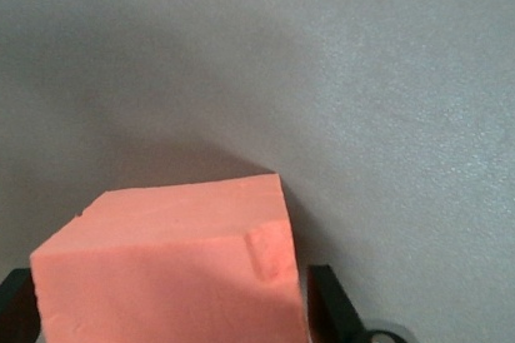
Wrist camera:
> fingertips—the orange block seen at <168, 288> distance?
5.6 cm.
